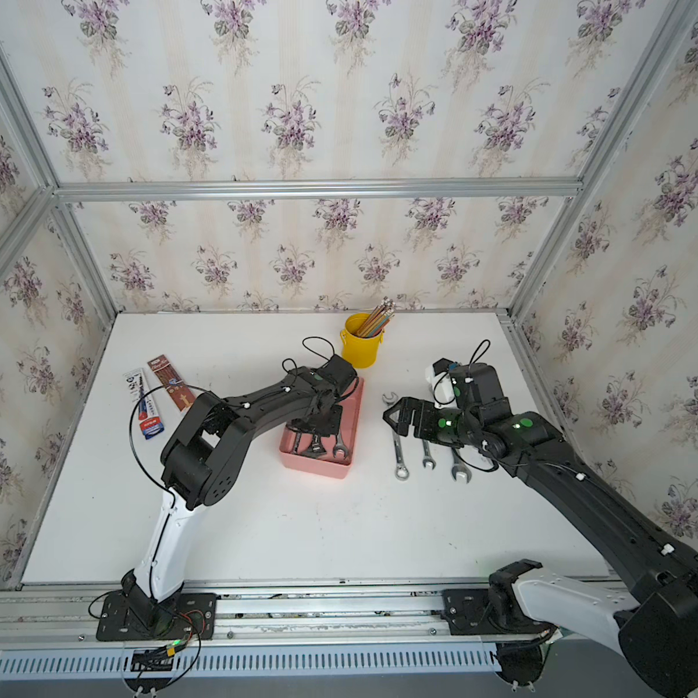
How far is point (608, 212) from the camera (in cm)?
92.7
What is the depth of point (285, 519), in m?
0.86
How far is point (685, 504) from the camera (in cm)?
75.2
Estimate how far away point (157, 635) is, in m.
0.71
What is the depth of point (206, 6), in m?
0.74
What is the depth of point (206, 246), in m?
1.11
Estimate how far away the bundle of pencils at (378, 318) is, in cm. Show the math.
Edges: (365, 337), (390, 298)
Actual size ≈ 11.3 cm
Apparent size = √((390 − 365)² + (337 − 298)²) = 46 px
Focal length ≈ 420 px
Distance = focal length × actual size / apparent size = 420 × 11.3 / 46 = 103.2 cm
